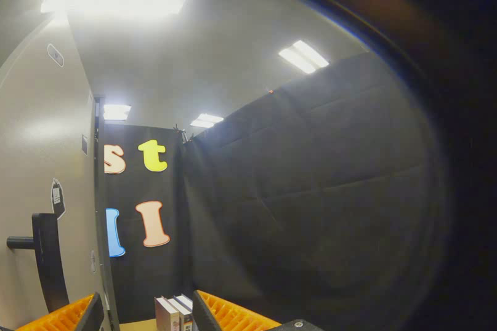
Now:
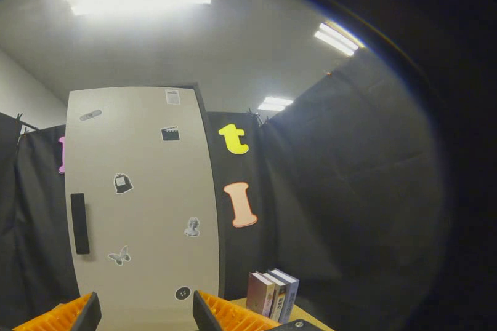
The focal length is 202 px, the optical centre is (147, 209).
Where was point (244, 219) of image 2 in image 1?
[156, 239]
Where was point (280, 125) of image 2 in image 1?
[203, 144]
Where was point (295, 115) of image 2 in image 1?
[221, 134]
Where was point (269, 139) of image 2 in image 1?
[190, 158]
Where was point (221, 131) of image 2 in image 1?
[141, 147]
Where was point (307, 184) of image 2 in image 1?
[225, 204]
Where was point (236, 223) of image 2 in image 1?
[147, 242]
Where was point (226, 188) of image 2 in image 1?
[138, 207]
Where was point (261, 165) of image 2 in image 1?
[179, 184]
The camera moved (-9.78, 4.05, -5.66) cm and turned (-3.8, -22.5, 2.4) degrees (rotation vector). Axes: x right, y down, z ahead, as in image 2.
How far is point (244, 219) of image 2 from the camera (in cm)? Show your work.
In image 1: (156, 239)
Lens distortion: too large to triangulate
Depth ~ 110.5 cm
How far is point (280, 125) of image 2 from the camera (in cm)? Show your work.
In image 1: (203, 144)
Lens distortion: too large to triangulate
Depth ~ 99.1 cm
